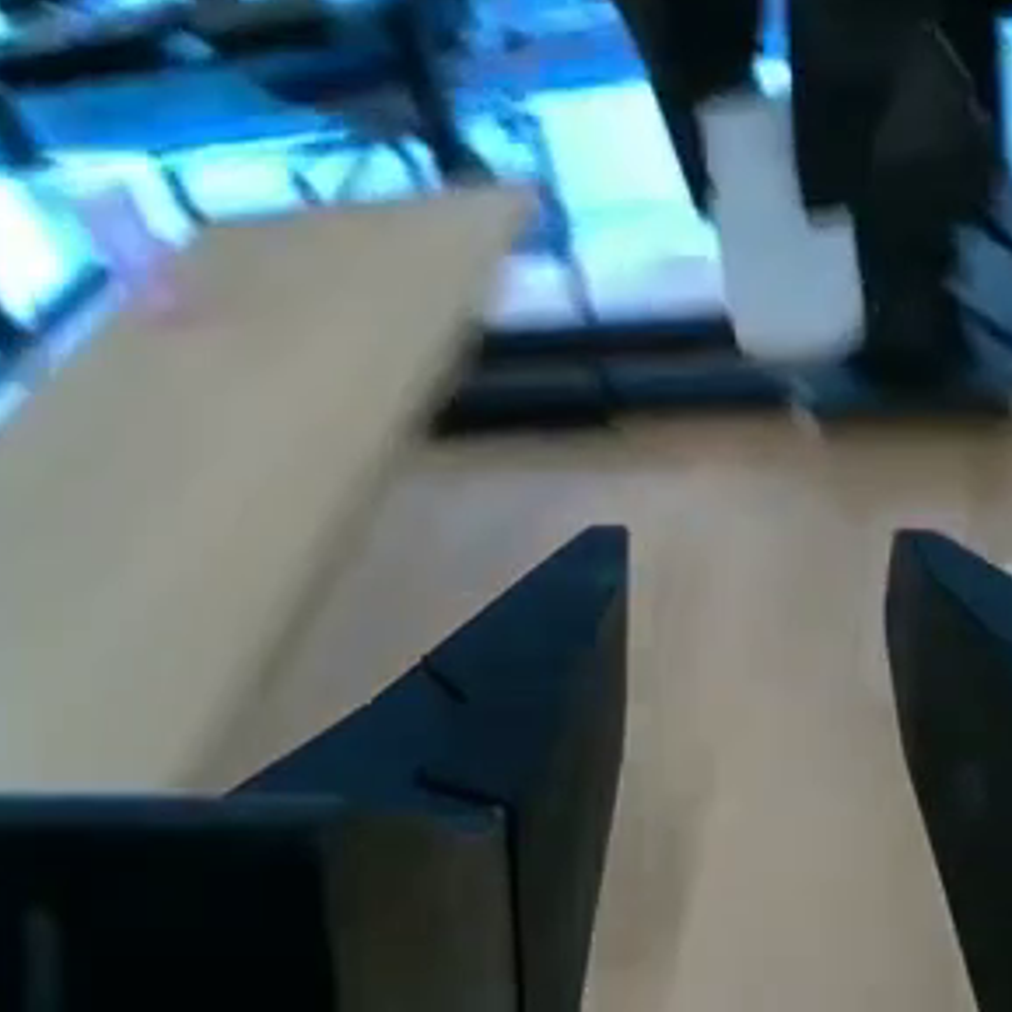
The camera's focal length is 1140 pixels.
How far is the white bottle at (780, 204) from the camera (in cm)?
27.8
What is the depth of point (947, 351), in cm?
55.9
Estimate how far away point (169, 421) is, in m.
0.423
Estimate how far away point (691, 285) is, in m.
0.688
